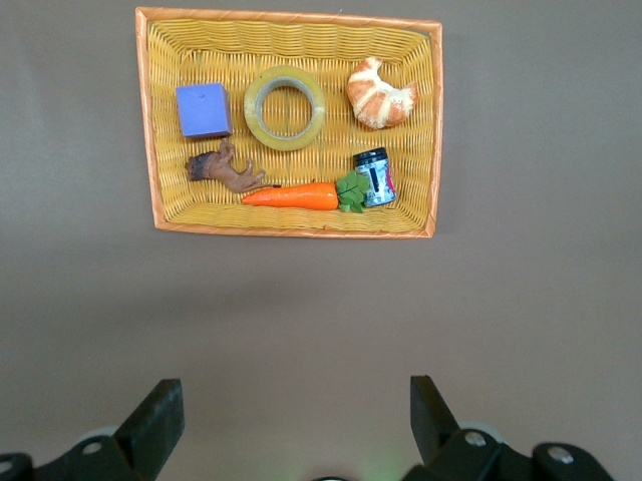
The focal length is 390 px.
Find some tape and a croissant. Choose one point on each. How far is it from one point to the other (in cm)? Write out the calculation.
Tape: at (284, 75), depth ~ 52.5 cm
Croissant: at (382, 105), depth ~ 52.8 cm
Difference across the image ~ 14.0 cm
Depth difference = 52.8 - 52.5 = 0.3 cm
Straight-line distance = sqrt(difference across the image**2 + depth difference**2) = sqrt(14.0**2 + 0.3**2) = 14.0 cm
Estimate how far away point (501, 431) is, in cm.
67.6
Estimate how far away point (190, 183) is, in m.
0.57
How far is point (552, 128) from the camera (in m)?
0.59
